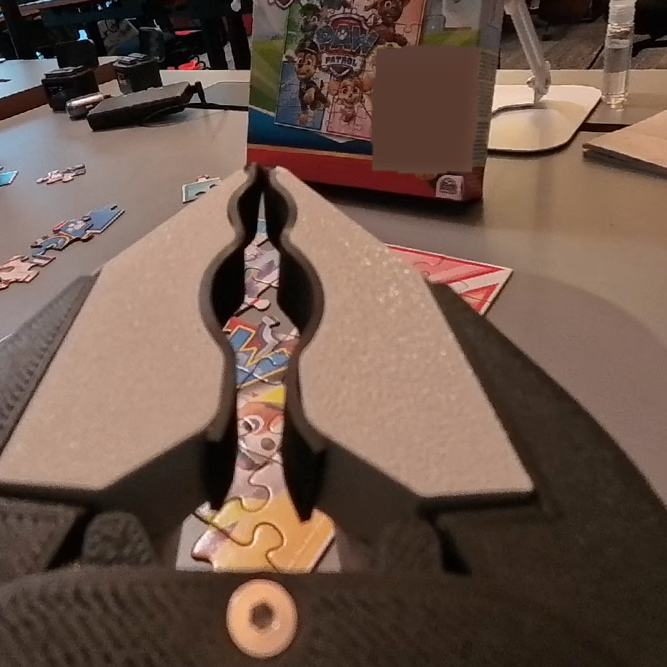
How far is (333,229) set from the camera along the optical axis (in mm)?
107

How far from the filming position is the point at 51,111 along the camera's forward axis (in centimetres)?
79.3

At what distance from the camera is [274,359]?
0.285m

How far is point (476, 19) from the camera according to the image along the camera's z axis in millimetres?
323

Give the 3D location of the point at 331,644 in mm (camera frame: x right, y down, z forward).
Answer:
(-1, 25, 55)

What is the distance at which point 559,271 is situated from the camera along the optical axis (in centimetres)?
31.7

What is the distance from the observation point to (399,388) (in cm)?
8.0

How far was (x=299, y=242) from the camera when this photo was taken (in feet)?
0.339

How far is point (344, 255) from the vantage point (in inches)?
3.96

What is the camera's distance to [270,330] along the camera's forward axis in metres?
0.304

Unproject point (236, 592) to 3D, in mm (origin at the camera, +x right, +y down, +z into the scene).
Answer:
(-9, 22, 57)

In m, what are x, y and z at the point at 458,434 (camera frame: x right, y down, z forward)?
(0.015, 0.011, 0.076)
